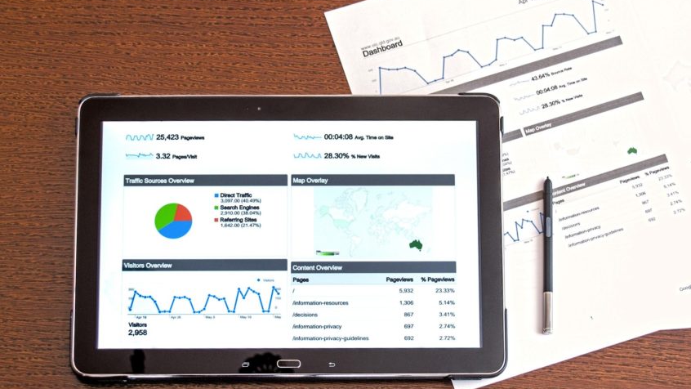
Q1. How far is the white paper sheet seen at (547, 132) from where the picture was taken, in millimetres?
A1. It's about 623 mm away.

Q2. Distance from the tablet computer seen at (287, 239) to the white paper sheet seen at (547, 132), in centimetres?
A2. Estimated: 20.0 cm.

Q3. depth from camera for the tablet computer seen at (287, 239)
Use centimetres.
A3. 58.8 cm from the camera.

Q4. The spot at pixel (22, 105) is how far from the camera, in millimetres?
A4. Its depth is about 621 mm.

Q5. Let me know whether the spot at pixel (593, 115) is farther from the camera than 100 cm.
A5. No.

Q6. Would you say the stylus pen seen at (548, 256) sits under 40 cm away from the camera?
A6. No.

